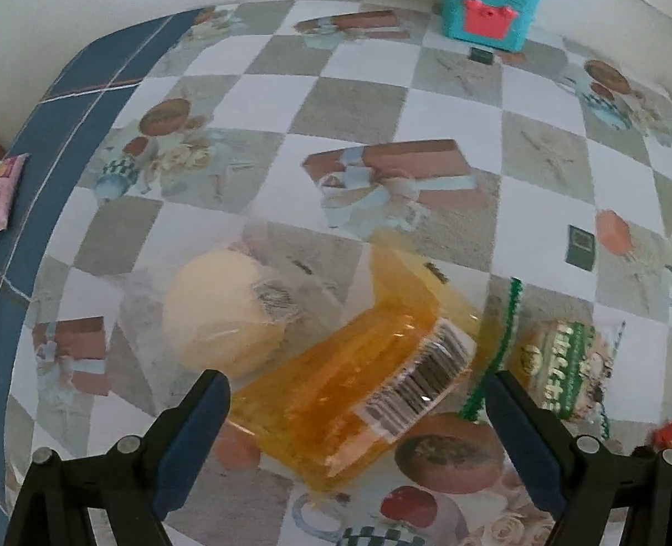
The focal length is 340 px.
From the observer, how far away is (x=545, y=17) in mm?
215

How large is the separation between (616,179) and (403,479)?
0.230m

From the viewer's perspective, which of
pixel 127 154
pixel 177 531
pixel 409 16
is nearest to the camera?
pixel 177 531

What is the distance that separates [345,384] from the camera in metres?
0.109

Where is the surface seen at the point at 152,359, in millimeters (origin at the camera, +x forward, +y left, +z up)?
(166, 103, -47)

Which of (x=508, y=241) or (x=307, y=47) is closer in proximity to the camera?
(x=508, y=241)

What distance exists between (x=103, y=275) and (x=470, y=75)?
0.294 meters

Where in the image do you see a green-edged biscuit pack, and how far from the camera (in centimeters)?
(562, 371), 12.0 centimeters

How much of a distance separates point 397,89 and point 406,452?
0.726 ft

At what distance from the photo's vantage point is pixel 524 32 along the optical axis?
7.68 inches

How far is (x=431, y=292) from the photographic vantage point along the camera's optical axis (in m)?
0.126

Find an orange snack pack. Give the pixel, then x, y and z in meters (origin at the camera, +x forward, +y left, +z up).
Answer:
[352, 399], at (0.108, -0.005, -0.042)

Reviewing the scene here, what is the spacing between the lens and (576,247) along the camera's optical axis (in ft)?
0.515

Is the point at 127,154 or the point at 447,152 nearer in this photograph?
the point at 447,152

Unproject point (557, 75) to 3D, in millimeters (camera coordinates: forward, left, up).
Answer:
(205, -182, 169)

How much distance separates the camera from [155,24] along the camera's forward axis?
1.019ft

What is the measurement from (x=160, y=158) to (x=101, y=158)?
0.077m

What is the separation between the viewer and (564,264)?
0.510 feet
